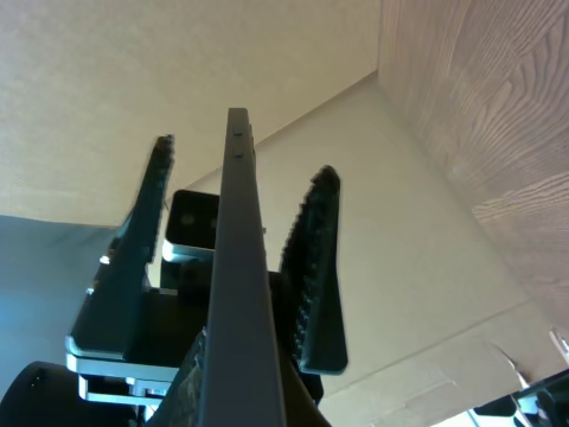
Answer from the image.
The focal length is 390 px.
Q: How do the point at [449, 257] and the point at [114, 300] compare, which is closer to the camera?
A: the point at [114, 300]
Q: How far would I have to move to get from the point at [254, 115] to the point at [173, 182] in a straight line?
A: ~10.3 in
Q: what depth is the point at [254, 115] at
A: ~32.1 in
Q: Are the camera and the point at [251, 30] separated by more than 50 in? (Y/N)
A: N
